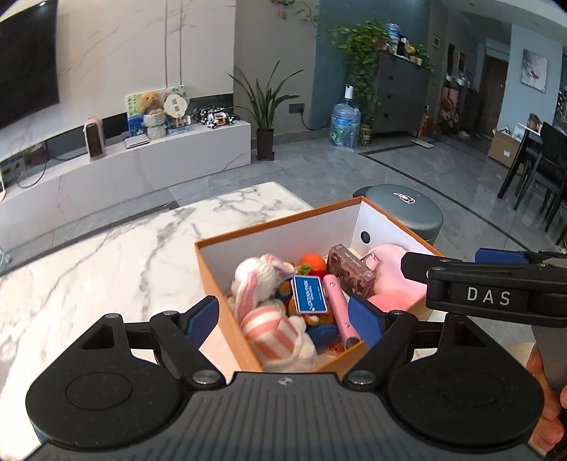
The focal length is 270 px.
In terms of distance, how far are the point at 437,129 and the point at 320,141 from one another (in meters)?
2.024

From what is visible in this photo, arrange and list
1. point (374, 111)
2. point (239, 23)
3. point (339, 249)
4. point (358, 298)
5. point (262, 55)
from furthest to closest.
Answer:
point (374, 111)
point (262, 55)
point (239, 23)
point (339, 249)
point (358, 298)

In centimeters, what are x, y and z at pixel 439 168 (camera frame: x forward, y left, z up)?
(214.5, -145.2, 65.0)

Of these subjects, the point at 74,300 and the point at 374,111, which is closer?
the point at 74,300

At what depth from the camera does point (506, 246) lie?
48.63 inches

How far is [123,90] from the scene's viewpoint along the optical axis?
120.6 centimetres

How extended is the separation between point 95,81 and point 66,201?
2.386 feet

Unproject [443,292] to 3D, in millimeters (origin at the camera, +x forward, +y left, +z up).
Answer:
(100, -69, -24)

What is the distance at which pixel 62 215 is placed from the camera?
1.116m

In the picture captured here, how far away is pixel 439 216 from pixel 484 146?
14.674 feet

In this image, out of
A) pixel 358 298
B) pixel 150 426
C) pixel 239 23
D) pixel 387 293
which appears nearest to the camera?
pixel 150 426

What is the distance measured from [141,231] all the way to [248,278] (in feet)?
1.196

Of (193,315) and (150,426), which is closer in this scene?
(150,426)

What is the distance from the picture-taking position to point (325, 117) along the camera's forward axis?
2.330 meters

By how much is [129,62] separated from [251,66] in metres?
0.879

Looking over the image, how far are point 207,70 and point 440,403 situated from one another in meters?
1.920

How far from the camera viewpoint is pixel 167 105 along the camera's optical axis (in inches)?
53.67

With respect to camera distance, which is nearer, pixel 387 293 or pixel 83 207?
pixel 387 293

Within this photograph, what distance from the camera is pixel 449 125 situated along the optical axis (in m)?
3.590

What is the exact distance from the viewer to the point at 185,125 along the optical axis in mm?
1470

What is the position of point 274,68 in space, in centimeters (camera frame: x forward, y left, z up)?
(174.9, 9.0, 130.3)

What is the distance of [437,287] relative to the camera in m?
0.101

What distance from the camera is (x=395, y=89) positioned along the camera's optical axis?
2226 millimetres
